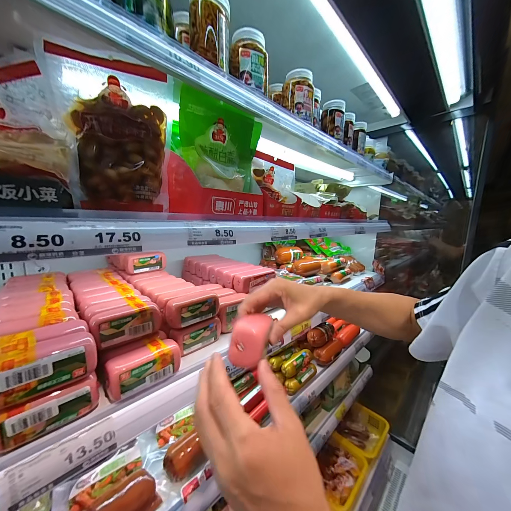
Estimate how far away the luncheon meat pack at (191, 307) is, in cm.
42.7
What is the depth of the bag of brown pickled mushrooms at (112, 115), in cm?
30.1
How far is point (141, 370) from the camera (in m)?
0.31
